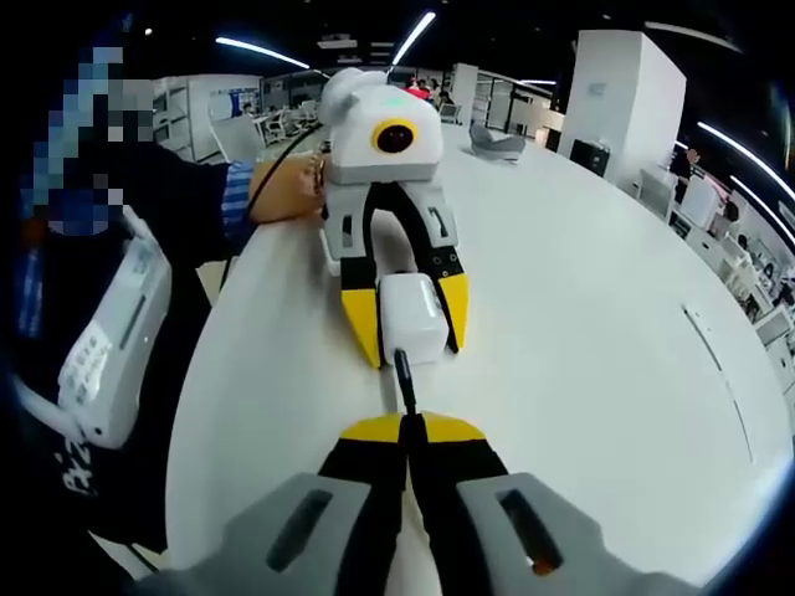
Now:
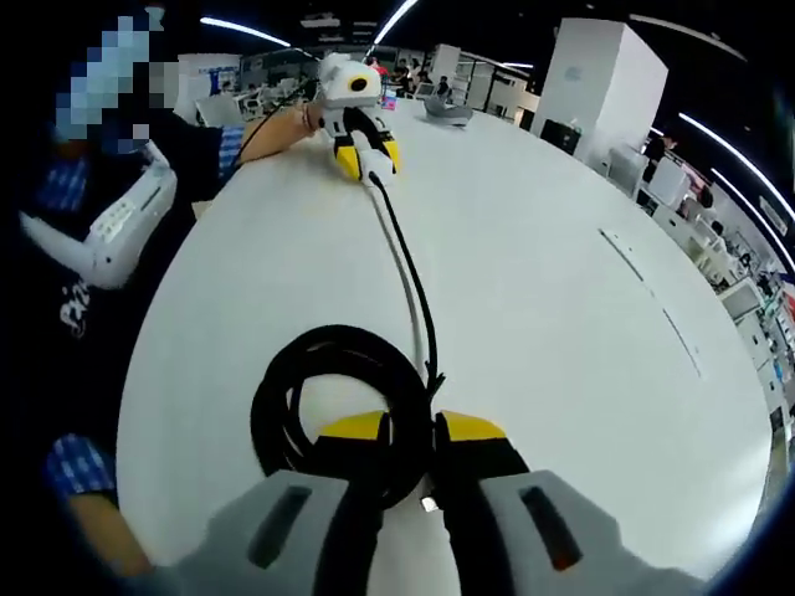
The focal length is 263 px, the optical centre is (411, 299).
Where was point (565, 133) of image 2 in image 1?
[595, 154]
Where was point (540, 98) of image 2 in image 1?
[565, 117]
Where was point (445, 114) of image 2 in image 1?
[495, 147]
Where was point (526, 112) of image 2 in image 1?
[551, 132]
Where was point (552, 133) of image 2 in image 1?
[581, 154]
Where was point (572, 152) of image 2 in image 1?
[602, 173]
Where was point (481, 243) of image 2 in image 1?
[610, 386]
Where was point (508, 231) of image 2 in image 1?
[627, 351]
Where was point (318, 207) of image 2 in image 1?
hidden
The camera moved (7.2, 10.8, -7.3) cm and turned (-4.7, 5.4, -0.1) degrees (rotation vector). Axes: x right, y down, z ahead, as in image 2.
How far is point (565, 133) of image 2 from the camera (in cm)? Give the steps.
Match in image 1: (595, 154)
Lens distortion: too large to triangulate
Depth by eye ≈ 196.7 cm
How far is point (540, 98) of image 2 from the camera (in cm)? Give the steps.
Match in image 1: (565, 117)
Lens distortion: too large to triangulate
Depth by eye ≈ 232.4 cm
